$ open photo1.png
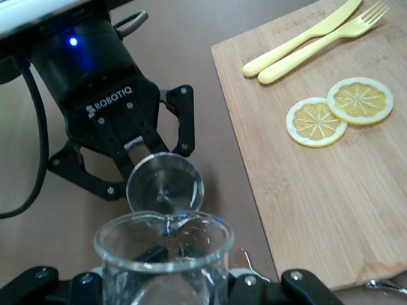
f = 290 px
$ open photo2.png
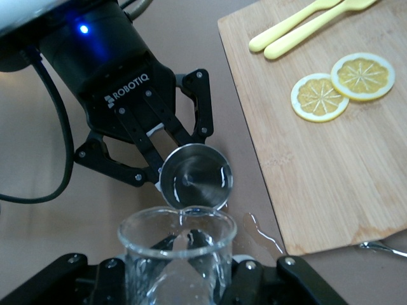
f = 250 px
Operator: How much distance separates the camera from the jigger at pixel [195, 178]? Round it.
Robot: roughly 7 inches
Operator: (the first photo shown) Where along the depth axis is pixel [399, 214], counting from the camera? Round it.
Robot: roughly 9 inches
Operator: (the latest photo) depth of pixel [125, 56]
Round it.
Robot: roughly 7 inches
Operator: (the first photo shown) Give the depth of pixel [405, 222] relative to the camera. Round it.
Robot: roughly 9 inches
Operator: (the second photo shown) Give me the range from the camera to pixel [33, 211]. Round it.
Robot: roughly 15 inches
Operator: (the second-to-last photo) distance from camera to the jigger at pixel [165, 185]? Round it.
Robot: roughly 8 inches
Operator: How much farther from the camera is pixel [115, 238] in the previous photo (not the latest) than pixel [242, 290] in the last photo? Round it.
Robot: 2 inches
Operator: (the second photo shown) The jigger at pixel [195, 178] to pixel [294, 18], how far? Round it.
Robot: roughly 10 inches
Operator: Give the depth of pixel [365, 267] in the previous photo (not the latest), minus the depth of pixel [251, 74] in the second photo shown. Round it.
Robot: -3 inches
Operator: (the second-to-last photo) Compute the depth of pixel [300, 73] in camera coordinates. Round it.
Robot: roughly 13 inches
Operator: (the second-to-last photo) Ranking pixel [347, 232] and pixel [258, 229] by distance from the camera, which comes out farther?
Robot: pixel [258, 229]
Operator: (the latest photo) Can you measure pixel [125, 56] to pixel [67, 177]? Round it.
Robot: roughly 5 inches
